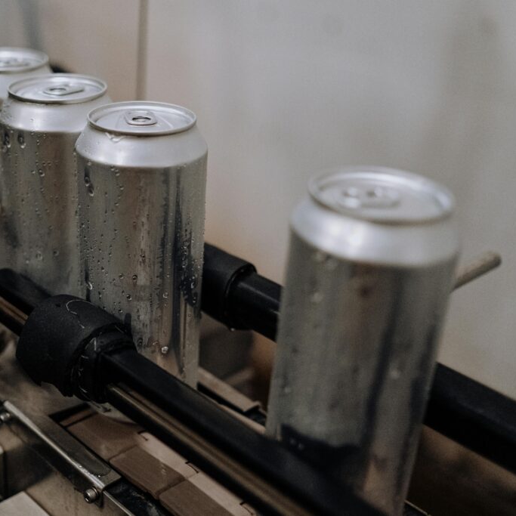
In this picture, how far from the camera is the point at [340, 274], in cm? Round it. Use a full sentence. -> From the lens, the point at [340, 274] is about 43 cm away.
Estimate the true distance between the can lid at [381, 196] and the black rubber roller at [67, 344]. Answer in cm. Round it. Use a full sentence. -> In the real scene, the can lid at [381, 196] and the black rubber roller at [67, 344] are separated by 17 cm, point to point.
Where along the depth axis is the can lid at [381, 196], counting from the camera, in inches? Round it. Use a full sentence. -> The camera is separated from the can lid at [381, 196] by 18 in.
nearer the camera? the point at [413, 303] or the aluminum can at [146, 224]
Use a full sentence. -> Checking the point at [413, 303] against the aluminum can at [146, 224], the one with less depth is the point at [413, 303].
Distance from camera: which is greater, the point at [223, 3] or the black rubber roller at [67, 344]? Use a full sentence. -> Comparing how far the point at [223, 3] and the black rubber roller at [67, 344] are from the camera, the farther is the point at [223, 3].
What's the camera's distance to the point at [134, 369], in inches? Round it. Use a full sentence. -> The estimated depth of the point at [134, 369] from the camera is 20 in.
